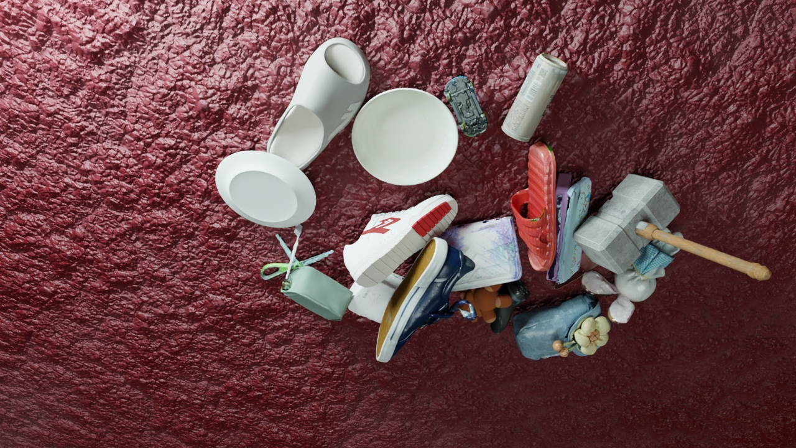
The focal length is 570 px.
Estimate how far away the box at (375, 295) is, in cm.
119.1
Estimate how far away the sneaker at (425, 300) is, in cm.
109.1
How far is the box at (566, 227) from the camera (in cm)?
106.0
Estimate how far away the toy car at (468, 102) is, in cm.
95.4
